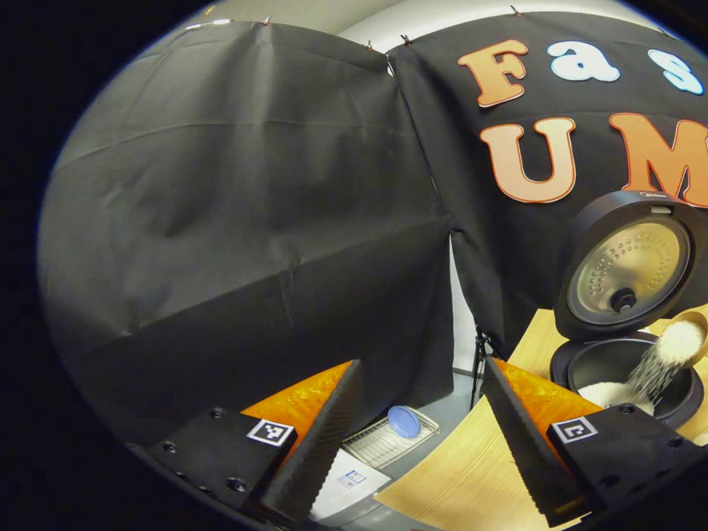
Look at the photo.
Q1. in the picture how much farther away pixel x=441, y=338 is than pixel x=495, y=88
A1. Roughly 49.6 cm.

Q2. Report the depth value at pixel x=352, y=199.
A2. Roughly 67.2 cm.

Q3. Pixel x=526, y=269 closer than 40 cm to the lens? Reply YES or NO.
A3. NO.

